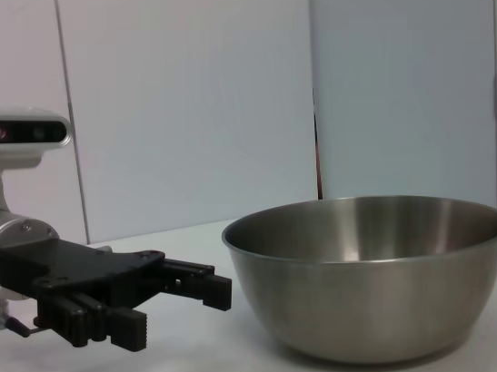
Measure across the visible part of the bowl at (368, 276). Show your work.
Real size ≈ 17.7 cm
Opposite edges: (239, 279), (495, 279)
Size in the image = 495 - 239 = 256 px
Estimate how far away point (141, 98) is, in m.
0.827
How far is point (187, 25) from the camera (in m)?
0.847
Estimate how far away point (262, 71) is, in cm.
91.9
